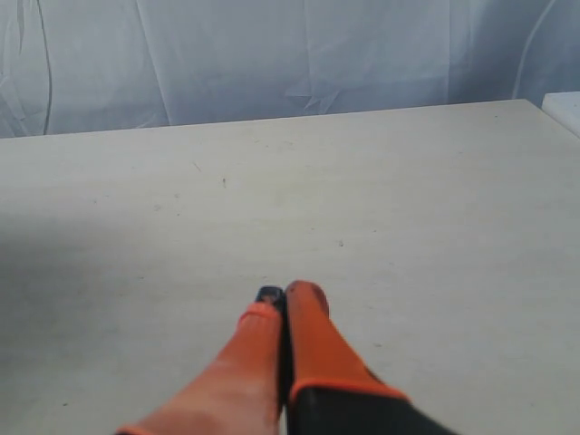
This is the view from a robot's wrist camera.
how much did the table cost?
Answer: i can't tell the table's price from a photo.
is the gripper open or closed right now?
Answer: it looks closed, with its two fingers together.
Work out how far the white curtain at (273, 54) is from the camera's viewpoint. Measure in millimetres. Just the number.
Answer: 714
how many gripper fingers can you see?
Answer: two fingers
